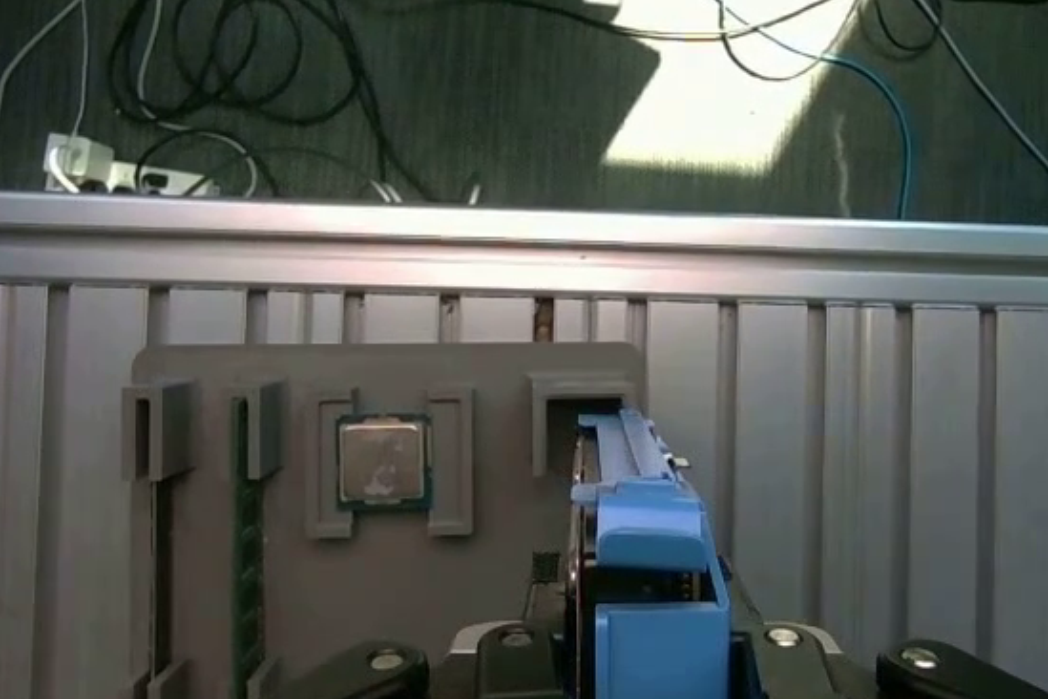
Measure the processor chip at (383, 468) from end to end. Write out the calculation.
True size ≈ 3.6 cm
Endpoints: (383, 417), (383, 507)
Size in the image = 507 - 417 = 90 px
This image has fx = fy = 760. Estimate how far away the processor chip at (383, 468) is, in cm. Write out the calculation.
Distance = focal length × true size / size in the image = 760 × 3.6 / 90 = 30.4 cm
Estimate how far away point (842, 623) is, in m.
0.331
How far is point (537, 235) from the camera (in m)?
0.326
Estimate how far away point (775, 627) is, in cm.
11.7
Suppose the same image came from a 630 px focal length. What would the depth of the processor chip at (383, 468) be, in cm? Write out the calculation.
Distance = focal length × true size / size in the image = 630 × 3.6 / 90 = 25.2 cm
